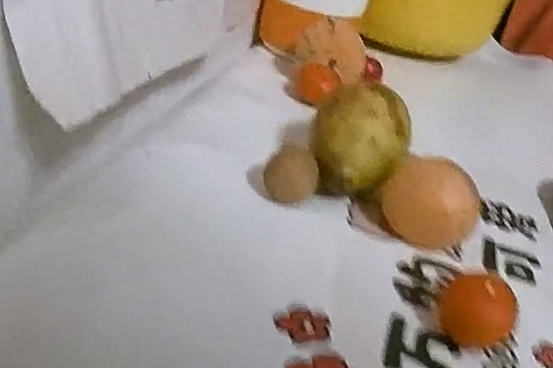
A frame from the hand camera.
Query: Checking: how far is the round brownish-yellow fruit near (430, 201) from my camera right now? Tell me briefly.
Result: 29.5 centimeters.
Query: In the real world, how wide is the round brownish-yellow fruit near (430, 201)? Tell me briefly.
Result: Around 4.6 centimeters, I'd say.
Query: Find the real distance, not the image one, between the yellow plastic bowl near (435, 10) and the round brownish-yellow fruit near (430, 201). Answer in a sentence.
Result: They're about 29.9 centimeters apart.
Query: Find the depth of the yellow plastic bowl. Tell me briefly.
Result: Around 51.8 centimeters.
